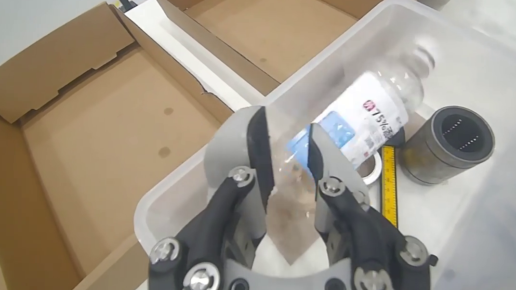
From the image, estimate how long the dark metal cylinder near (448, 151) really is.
around 8.2 cm
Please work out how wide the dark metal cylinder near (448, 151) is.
around 5.1 cm
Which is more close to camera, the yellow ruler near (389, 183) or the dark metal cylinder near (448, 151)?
the dark metal cylinder
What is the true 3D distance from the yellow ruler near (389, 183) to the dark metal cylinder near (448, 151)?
around 7.1 cm
